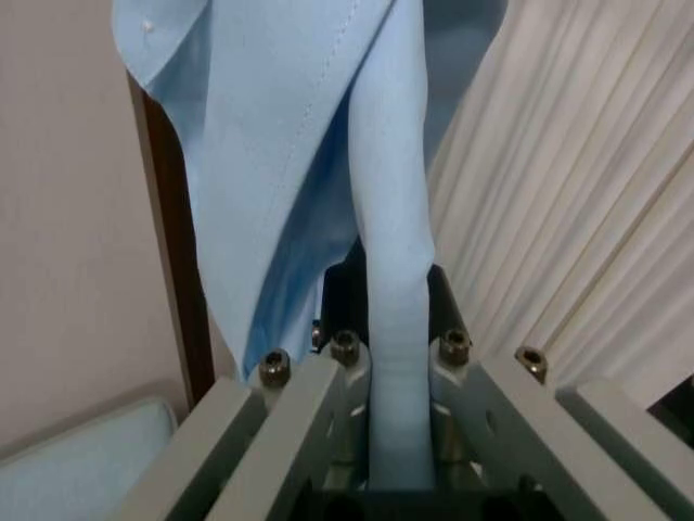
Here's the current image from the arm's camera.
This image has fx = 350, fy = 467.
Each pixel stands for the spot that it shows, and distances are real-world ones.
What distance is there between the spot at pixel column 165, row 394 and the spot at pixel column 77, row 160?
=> approx 38.1 cm
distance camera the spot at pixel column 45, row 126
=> The camera is 37.3 cm from the spot at pixel column 45, row 126.
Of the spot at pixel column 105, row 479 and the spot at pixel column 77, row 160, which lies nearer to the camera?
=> I'd say the spot at pixel column 77, row 160.
